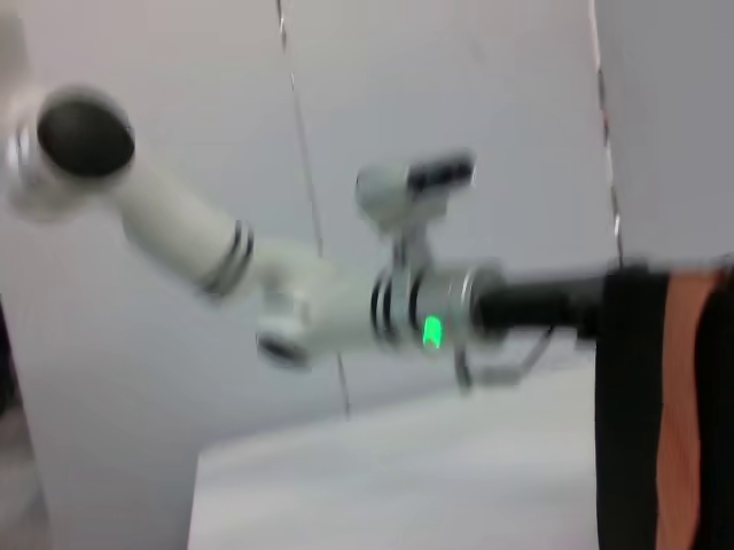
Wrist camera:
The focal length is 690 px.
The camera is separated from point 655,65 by 0.846 m.
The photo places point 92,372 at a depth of 0.863 m.
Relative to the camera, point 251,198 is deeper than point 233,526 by 0.232 m.
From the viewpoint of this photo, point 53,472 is 0.865 m away.
